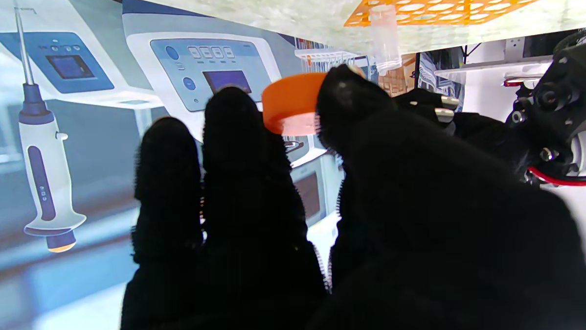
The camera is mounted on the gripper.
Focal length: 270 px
[INFO] farther target (the surface at (183, 46), the surface at (406, 142)): The surface at (183, 46)
[INFO] the surface at (137, 51) to the surface at (131, 91) dist: 0.081 m
[INFO] depth of the surface at (176, 9): 0.576 m
[INFO] depth difference (the surface at (137, 51) farther than the surface at (213, 264)): 0.433 m
[INFO] sensor-to-surface at (419, 61) distance: 1.509 m
[INFO] the surface at (131, 91) camera depth: 0.511 m
